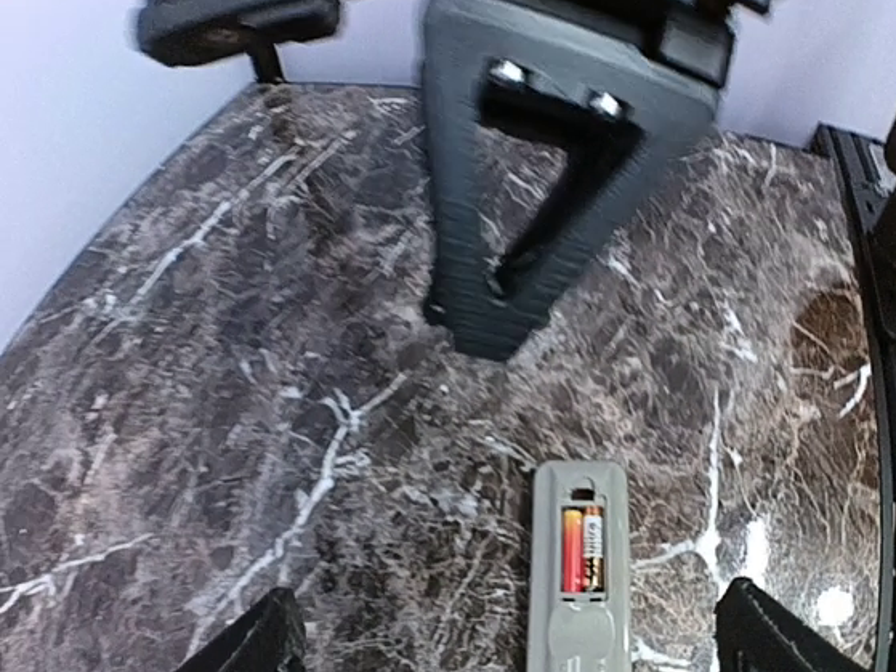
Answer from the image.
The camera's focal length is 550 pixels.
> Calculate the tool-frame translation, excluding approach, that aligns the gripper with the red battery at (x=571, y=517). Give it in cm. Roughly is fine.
3 centimeters right, 11 centimeters down
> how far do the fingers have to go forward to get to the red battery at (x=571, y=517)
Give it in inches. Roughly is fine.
~6 inches
